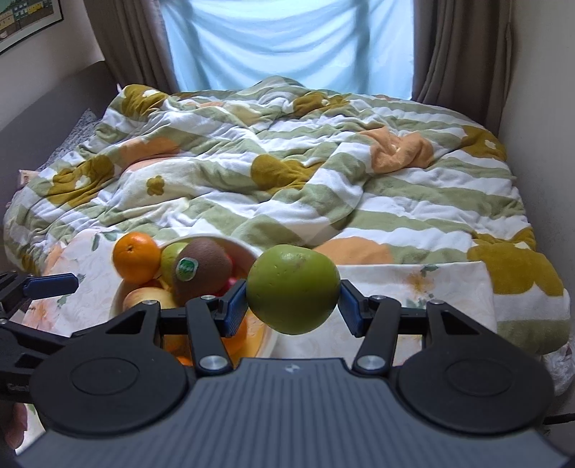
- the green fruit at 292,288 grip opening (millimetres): 44
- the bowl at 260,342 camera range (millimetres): 234
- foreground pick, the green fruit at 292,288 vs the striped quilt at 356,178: green fruit
